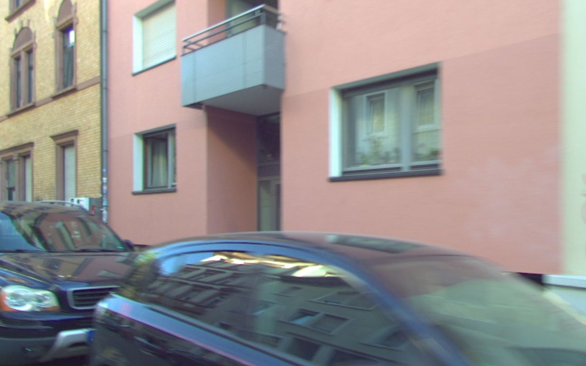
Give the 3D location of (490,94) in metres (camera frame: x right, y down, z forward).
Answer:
(2.31, -1.01, 5.63)

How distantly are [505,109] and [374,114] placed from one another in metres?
2.38

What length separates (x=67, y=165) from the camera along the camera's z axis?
14956 millimetres

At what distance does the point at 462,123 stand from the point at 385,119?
1.76 meters

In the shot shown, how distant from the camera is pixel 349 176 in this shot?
7.34 m

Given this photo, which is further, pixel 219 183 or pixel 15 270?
pixel 219 183

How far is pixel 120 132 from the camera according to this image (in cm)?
1216

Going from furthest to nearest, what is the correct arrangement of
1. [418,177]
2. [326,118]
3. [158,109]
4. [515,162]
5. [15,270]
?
[158,109] → [326,118] → [418,177] → [515,162] → [15,270]

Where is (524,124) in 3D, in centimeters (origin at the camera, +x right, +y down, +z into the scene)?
(259, -63, 531)

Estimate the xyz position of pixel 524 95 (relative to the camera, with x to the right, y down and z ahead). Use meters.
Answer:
(2.58, -0.94, 5.31)

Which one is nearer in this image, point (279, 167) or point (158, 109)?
point (279, 167)

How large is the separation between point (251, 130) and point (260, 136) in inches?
9.0

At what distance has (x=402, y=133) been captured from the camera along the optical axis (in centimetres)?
714

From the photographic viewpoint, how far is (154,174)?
482 inches

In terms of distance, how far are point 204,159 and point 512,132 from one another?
5950 millimetres

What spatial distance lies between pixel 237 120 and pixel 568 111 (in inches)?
257

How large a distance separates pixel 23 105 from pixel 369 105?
45.2 feet

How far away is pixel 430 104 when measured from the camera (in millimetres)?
6864

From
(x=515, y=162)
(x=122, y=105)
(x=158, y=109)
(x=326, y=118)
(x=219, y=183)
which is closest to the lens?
(x=515, y=162)

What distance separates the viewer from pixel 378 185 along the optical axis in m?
6.67

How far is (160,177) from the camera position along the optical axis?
40.6ft

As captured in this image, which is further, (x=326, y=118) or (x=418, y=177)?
(x=326, y=118)

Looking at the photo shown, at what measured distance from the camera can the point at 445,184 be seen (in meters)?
5.95
